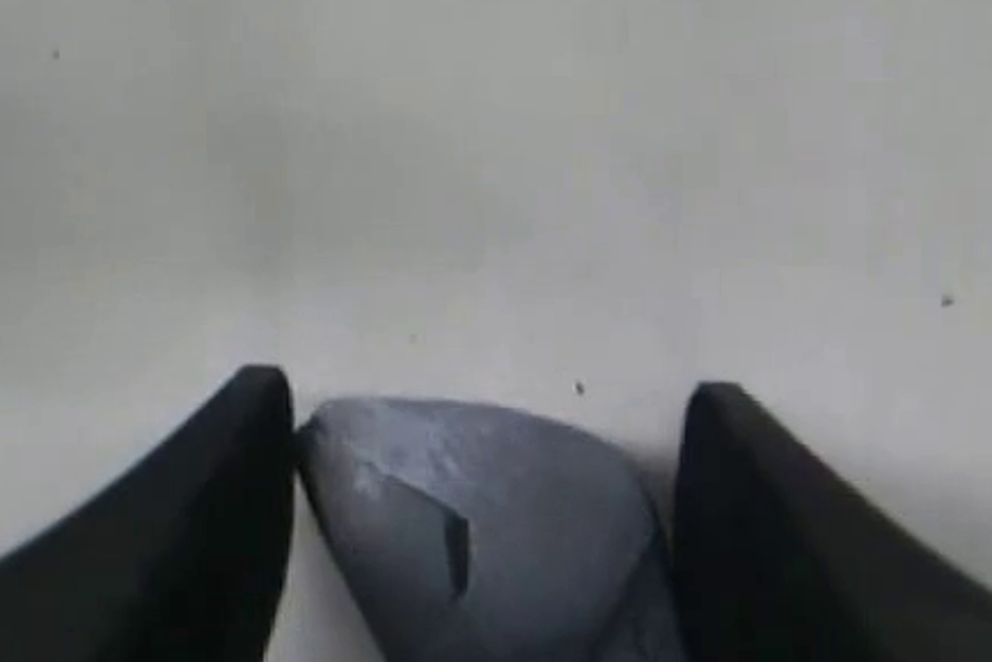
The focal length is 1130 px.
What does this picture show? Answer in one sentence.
A smooth, dark grey object with a small dark slit sits between two black gripper fingers over a pale surface.

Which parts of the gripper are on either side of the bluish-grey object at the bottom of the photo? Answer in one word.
Fingers

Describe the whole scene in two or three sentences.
A plain, pale grey surface with a few tiny dark specks fills most of the view. At the bottom, two black gripper fingers reach in from the left and right. Between them is a dark bluish-grey object with a rounded top edge and a narrow dark opening, partly cut off by the bottom of the photo.

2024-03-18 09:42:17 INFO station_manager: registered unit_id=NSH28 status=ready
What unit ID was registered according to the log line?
NSH28

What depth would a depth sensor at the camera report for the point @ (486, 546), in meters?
0.110

